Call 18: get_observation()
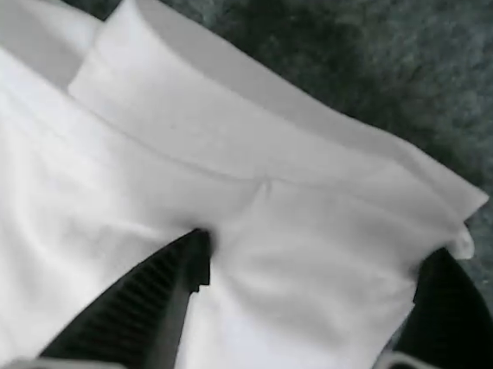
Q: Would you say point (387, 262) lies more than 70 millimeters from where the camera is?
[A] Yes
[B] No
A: [A] Yes
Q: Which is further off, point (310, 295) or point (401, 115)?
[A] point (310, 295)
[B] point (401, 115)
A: [A] point (310, 295)
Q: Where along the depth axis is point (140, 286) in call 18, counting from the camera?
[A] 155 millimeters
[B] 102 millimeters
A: [B] 102 millimeters
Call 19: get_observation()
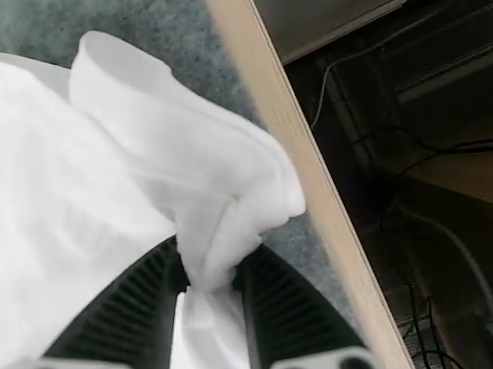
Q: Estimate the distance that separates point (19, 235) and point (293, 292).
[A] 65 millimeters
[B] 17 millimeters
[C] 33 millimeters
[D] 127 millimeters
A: [D] 127 millimeters
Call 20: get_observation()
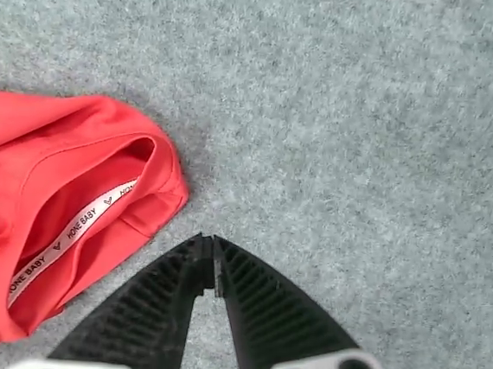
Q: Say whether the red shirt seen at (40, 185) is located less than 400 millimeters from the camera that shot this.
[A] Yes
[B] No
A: [A] Yes
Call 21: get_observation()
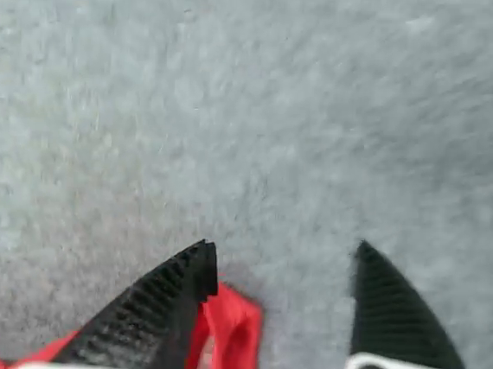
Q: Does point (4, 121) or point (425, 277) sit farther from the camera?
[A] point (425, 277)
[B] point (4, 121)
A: [B] point (4, 121)
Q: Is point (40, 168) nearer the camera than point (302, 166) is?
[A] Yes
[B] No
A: [B] No
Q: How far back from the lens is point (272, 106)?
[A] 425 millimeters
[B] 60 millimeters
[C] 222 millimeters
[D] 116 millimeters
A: [C] 222 millimeters
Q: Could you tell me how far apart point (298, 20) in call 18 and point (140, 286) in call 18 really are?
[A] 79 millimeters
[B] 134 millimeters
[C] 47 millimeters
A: [A] 79 millimeters
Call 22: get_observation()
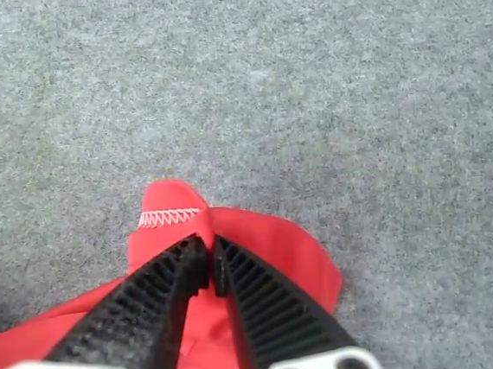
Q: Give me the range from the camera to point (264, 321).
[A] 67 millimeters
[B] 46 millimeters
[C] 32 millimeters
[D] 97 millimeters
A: [D] 97 millimeters
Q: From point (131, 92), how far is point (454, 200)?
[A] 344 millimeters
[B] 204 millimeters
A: [B] 204 millimeters
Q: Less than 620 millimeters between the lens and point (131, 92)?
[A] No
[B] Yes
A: [B] Yes
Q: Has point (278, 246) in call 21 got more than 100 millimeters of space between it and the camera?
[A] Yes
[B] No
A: [A] Yes
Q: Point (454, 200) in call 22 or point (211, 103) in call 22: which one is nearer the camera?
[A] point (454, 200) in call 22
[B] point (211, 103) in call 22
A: [A] point (454, 200) in call 22
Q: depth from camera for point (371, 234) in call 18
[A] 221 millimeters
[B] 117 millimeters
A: [B] 117 millimeters
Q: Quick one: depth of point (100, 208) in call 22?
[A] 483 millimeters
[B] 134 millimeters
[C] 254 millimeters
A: [C] 254 millimeters
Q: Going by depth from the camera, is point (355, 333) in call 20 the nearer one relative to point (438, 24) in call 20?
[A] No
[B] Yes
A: [A] No
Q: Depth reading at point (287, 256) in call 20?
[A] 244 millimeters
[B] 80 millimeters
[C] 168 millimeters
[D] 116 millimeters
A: [A] 244 millimeters
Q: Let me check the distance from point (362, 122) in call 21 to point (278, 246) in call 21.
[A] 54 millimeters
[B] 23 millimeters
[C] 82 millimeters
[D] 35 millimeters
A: [C] 82 millimeters
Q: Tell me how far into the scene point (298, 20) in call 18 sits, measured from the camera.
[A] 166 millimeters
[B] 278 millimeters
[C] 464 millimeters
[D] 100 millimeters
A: [D] 100 millimeters
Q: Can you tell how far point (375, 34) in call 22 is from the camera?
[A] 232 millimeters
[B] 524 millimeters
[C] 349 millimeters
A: [A] 232 millimeters
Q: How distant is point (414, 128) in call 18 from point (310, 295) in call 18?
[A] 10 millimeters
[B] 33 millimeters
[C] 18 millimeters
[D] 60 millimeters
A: [D] 60 millimeters
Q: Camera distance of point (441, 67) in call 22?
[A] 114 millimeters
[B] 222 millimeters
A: [B] 222 millimeters
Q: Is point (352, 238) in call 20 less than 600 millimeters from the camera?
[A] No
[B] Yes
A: [B] Yes
